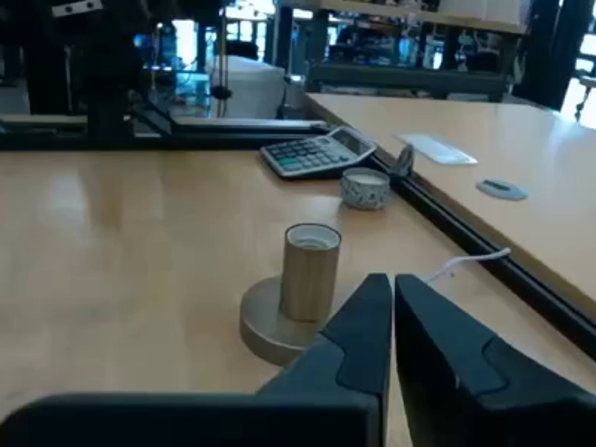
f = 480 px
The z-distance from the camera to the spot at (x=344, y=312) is 0.084 m.
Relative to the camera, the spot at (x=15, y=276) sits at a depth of 0.416 m.
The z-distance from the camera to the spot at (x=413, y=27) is 2.529 m.
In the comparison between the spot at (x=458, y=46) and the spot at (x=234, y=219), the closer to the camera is the spot at (x=234, y=219).
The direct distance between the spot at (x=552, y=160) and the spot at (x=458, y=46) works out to 2.102 m.
